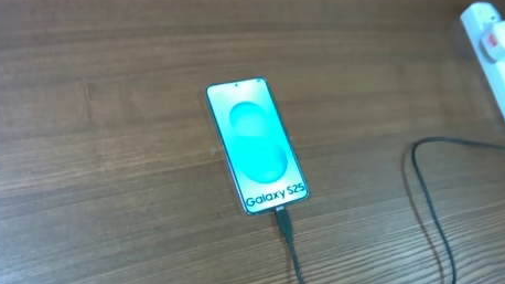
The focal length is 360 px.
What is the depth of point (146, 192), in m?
0.33
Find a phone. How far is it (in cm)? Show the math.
Position in the image: (267, 175)
Opposite edges: (234, 82), (278, 206)
Size in the image = sqrt((278 - 234)^2 + (206 - 82)^2) = 132 px
True size ≈ 14.3 cm
Depth = focal length * true size / size in the image = 360 * 14.3 / 132 = 39.0 cm
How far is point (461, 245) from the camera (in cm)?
42.9
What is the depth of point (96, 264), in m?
0.30
